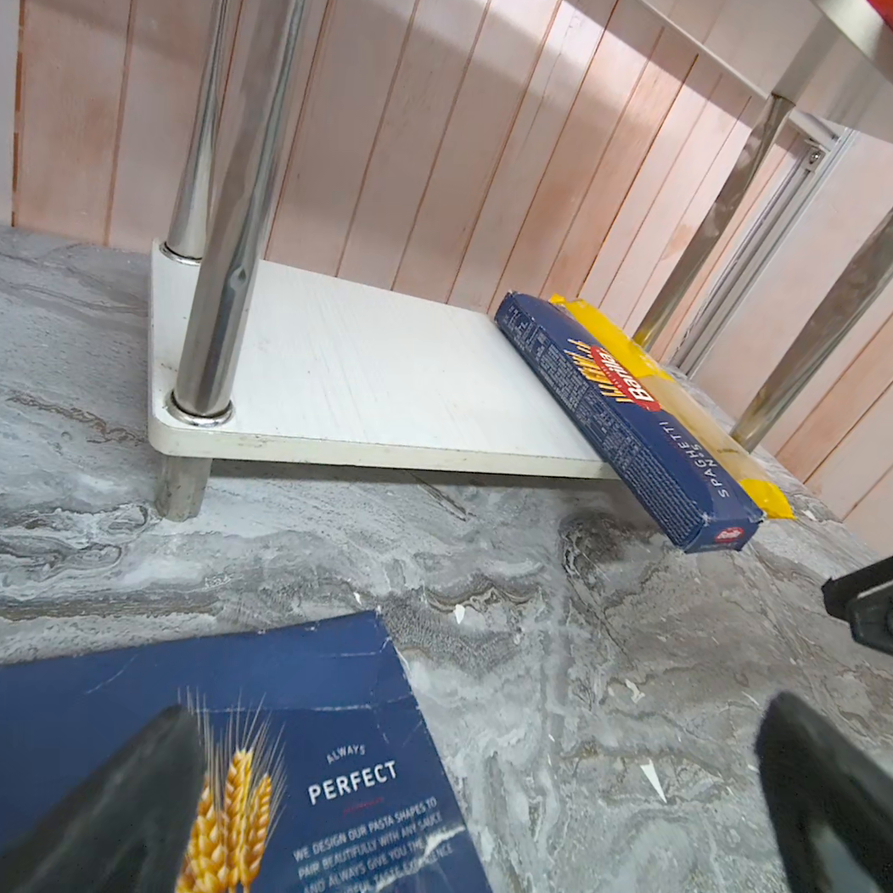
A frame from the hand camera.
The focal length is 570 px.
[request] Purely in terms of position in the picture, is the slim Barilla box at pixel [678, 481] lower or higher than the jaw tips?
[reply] In the picture, the slim Barilla box at pixel [678, 481] appears higher than the jaw tips.
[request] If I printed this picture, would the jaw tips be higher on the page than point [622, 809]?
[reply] Yes.
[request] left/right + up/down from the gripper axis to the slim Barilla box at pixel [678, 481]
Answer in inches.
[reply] To line the gripper up with the slim Barilla box at pixel [678, 481] in its own frame, it should move 4.9 inches right and 4.6 inches down.
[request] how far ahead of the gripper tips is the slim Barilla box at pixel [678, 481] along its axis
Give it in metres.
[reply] In the gripper's forward direction, the gap from the tips to the slim Barilla box at pixel [678, 481] measures 0.235 metres.
